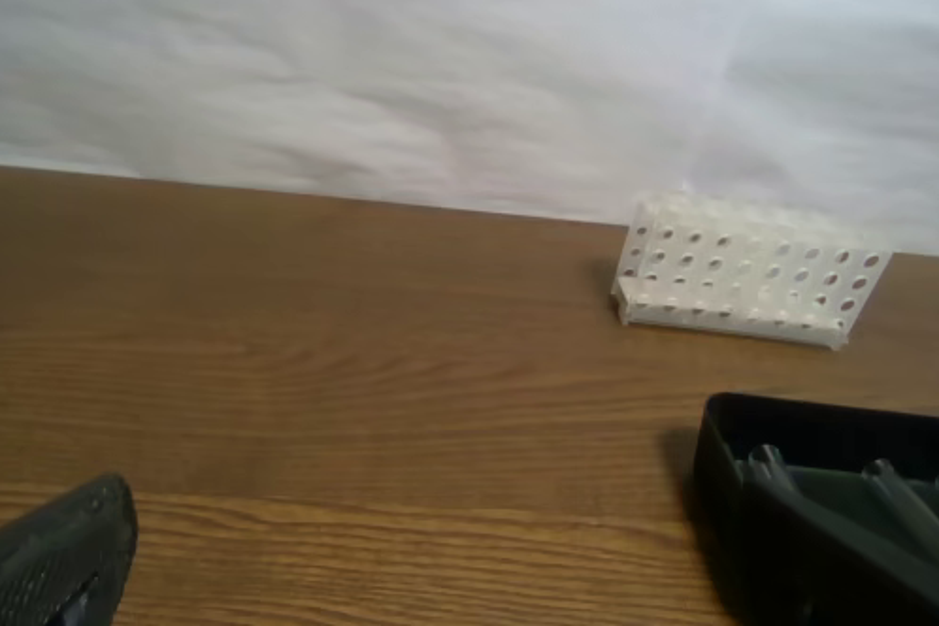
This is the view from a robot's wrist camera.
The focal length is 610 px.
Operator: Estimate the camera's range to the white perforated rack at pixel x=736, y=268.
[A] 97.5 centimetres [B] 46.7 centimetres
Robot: B
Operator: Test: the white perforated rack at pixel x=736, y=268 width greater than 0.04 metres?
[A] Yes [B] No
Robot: A
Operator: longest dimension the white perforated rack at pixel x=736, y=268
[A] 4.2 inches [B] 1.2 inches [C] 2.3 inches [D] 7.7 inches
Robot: D
